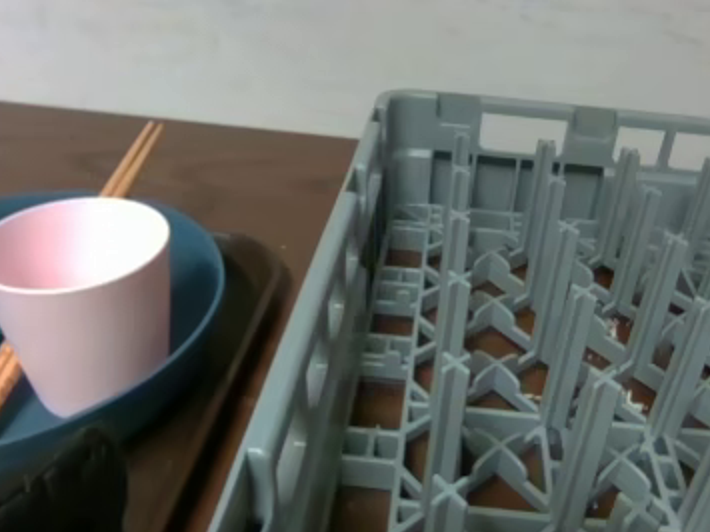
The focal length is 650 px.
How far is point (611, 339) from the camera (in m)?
0.364
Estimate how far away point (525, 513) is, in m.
0.263
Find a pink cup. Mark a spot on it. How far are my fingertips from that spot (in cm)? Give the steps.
Where the fingertips would meet: at (430, 479), depth ≈ 9.5 cm
Pink cup: at (71, 267), depth ≈ 30.6 cm
Ahead = object depth - fingertip depth = 30.6 - 9.5 = 21.1 cm
Right of the fingertips ≈ -17.1 cm
Down from the fingertips ≈ -2.2 cm
Total distance = √(ahead² + right² + down²) = √(21.1² + (-17.1)² + (-2.2)²) = 27.2 cm
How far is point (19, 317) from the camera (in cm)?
25.4
